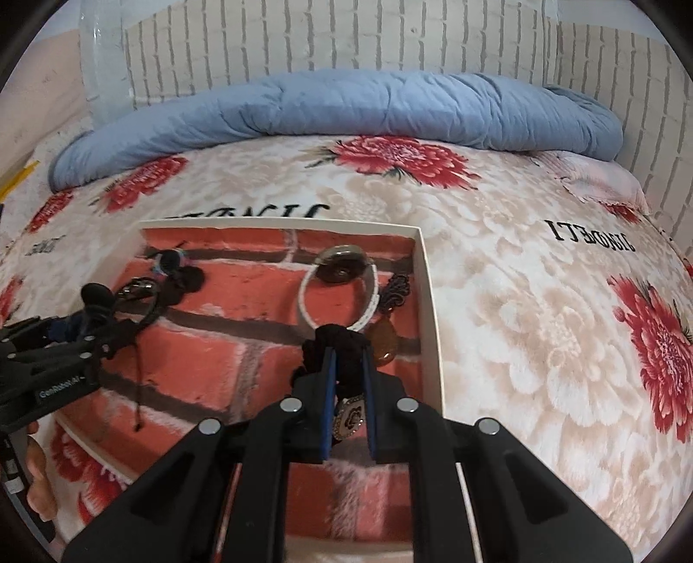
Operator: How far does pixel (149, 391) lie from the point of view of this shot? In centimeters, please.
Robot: The camera is separated from pixel (149, 391) by 14.7 cm.
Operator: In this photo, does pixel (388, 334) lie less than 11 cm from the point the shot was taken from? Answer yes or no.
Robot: No
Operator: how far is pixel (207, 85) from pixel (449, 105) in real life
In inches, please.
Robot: The real-world distance between pixel (449, 105) and pixel (207, 85) is approximately 35.2 in.
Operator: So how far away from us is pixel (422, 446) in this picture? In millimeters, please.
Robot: The distance between the lens and pixel (422, 446) is 57 mm.
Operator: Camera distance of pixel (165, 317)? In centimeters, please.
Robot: From where the picture was taken, pixel (165, 317) is about 19.4 cm away.
